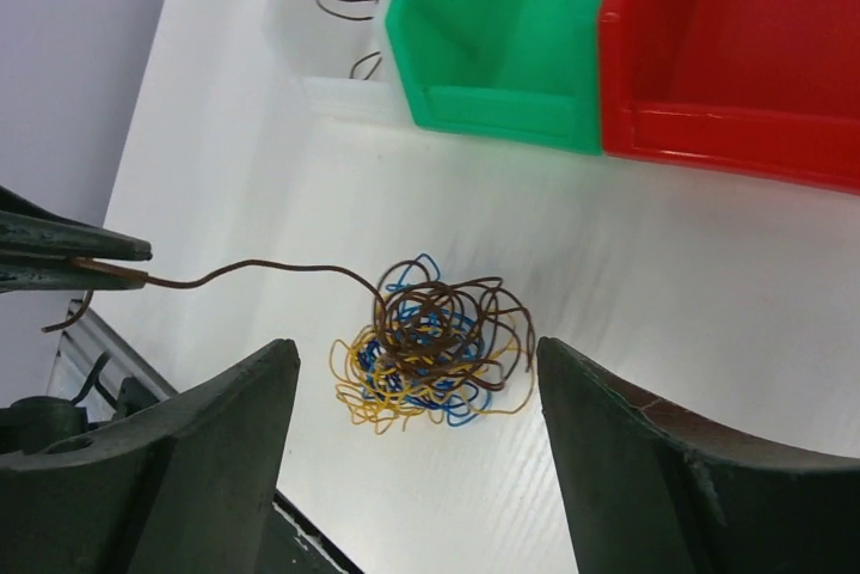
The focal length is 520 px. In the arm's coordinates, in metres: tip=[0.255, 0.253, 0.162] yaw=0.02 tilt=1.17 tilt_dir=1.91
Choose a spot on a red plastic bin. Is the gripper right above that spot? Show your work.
Red plastic bin: pixel (768, 89)
Where the gripper would land: (591, 361)
Gap right in the image ~ 0.090 m
Gap up in the image ~ 0.122 m
Image right, in the arm's axes = (cos(yaw), sin(yaw)) = (cos(0.02), sin(0.02)) = (1.000, 0.020)
Image up, in the arm's axes = (-sin(yaw), cos(yaw)) = (-0.020, 1.000)
Move = gap right * image right + gap up * image up = 0.090 * (1.000, 0.020) + 0.122 * (-0.020, 1.000) = (0.088, 0.124) m
New position = tip + move = (0.255, 0.253) + (0.088, 0.124) = (0.343, 0.377) m
Distance to move = sqrt(0.088**2 + 0.124**2) = 0.152 m
Lined up (within 0.02 m)? 0.152 >= 0.02, so no
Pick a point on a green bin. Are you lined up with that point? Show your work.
Green bin: pixel (497, 56)
Where the gripper would land: (591, 361)
Gap right in the image ~ -0.046 m
Gap up in the image ~ 0.191 m
Image right, in the arm's axes = (cos(yaw), sin(yaw)) = (cos(0.02), sin(0.02)) = (1.000, 0.020)
Image up, in the arm's axes = (-sin(yaw), cos(yaw)) = (-0.020, 1.000)
Move = gap right * image right + gap up * image up = -0.046 * (1.000, 0.020) + 0.191 * (-0.020, 1.000) = (-0.050, 0.190) m
New position = tip + move = (0.255, 0.253) + (-0.050, 0.190) = (0.205, 0.443) m
Distance to move = sqrt((-0.050)**2 + 0.190**2) = 0.196 m
Lined up (within 0.02 m)? 0.196 >= 0.02, so no
